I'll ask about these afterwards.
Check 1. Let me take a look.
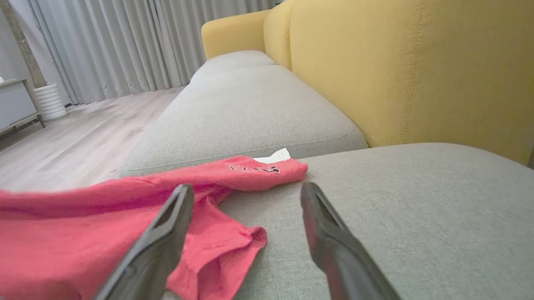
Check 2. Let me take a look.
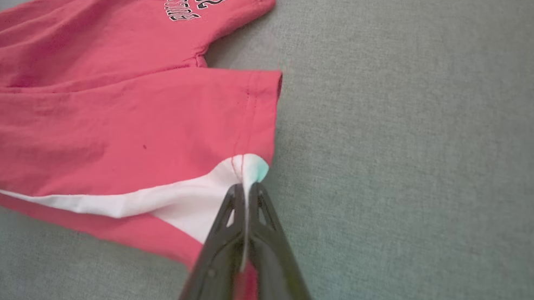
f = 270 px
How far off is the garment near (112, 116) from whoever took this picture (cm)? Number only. 20.1
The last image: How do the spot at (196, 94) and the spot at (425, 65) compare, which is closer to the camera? spot at (196, 94)
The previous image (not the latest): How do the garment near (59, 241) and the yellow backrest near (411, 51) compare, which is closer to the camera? garment
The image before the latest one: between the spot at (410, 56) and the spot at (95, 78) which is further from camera spot at (95, 78)
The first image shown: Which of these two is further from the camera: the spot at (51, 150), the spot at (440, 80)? spot at (51, 150)
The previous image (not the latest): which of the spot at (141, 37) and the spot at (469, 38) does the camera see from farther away spot at (141, 37)
